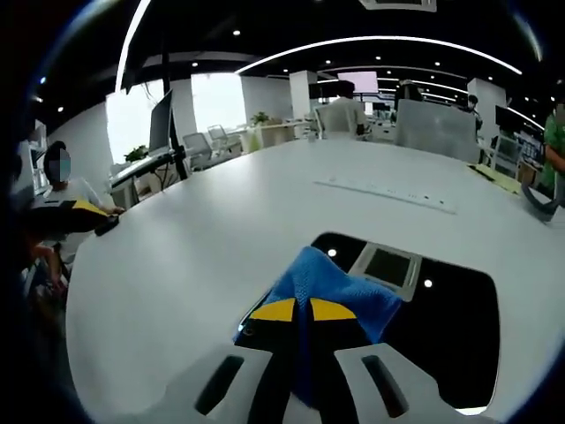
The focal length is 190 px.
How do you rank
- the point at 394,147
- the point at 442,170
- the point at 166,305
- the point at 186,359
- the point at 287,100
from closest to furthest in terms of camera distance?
the point at 186,359
the point at 166,305
the point at 442,170
the point at 394,147
the point at 287,100

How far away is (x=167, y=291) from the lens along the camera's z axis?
16.2 centimetres

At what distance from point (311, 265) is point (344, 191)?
0.240 meters

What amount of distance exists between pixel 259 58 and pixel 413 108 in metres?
5.334

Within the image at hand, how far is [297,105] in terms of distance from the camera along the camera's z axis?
225.52 inches

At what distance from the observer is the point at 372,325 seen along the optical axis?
0.302ft

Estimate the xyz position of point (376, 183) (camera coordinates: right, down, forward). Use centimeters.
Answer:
(17.8, -6.8, 35.4)

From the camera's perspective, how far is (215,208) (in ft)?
1.068

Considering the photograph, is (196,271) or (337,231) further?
(337,231)

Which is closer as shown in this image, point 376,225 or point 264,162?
point 376,225

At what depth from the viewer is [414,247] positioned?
0.185m

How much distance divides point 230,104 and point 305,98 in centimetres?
249.2

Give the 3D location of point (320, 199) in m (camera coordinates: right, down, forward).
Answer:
(0.051, -0.029, 0.315)

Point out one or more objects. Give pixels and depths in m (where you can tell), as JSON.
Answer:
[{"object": "blue cleaning cloth", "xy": [332, 281], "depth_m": 0.115}, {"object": "mirror", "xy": [459, 309]}]

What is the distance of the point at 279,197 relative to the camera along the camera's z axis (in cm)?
33.6

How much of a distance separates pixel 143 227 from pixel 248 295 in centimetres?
29.6

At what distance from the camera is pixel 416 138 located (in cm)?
72.4

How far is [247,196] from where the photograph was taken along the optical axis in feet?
1.157
